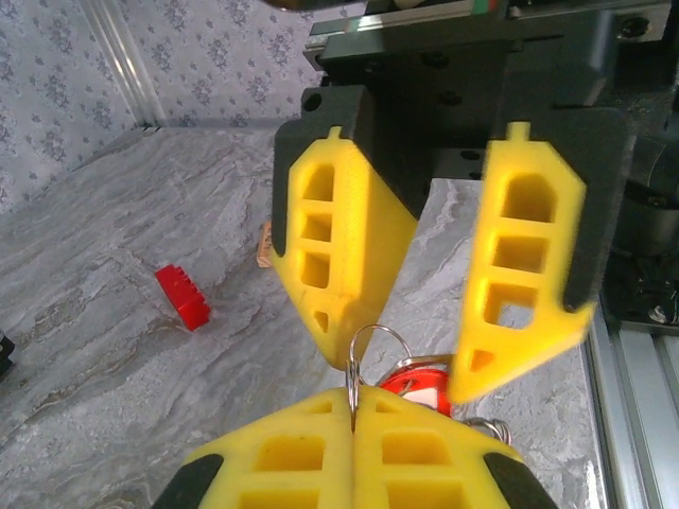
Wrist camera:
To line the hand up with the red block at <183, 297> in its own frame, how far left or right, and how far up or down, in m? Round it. left: 0.15, then down: 0.12
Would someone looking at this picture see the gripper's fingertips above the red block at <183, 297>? No.
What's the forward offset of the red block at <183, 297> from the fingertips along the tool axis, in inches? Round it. 10
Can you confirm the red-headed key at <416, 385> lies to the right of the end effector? Yes.
